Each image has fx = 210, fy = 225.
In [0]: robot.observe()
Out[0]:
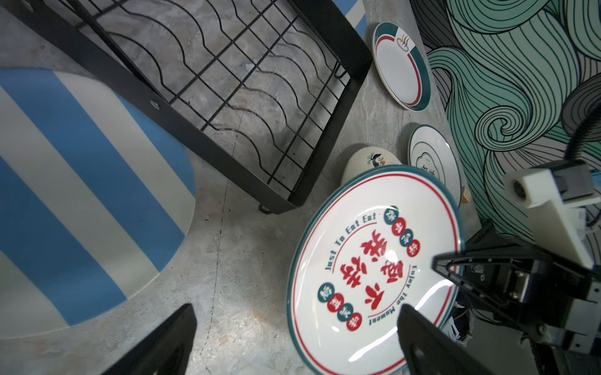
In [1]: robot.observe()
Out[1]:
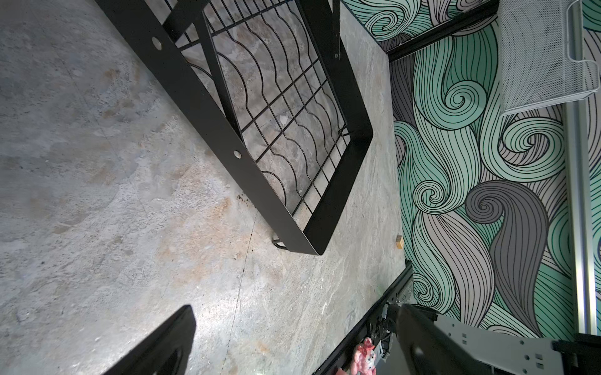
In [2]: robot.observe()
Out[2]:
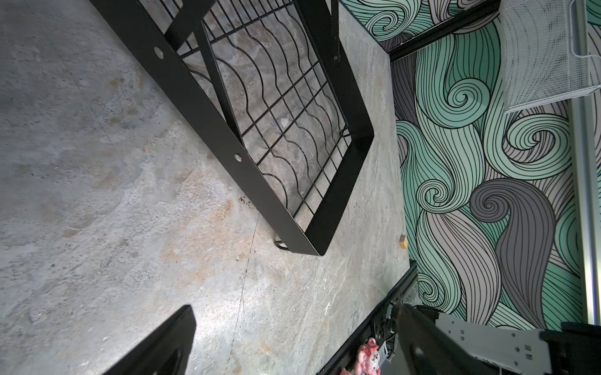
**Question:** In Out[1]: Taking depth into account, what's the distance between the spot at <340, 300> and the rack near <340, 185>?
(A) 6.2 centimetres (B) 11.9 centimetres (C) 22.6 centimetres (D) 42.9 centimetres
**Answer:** C

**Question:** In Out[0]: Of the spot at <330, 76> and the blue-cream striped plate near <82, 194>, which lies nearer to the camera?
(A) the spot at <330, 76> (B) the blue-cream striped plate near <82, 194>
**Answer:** B

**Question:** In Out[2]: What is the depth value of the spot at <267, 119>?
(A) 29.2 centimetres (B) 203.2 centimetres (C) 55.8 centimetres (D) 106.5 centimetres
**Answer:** A

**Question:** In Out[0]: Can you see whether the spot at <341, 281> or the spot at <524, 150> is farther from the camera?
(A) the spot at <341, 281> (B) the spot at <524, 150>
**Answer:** B

